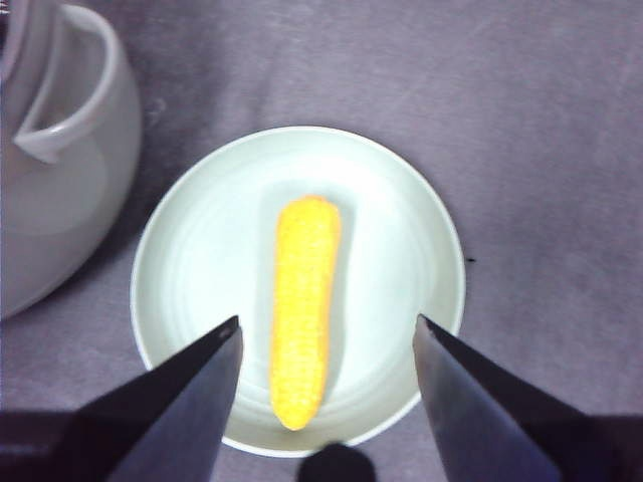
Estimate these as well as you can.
The true width of the corn at (308, 226) is 3 centimetres.
In real life, the corn at (308, 226) is about 13 centimetres long.
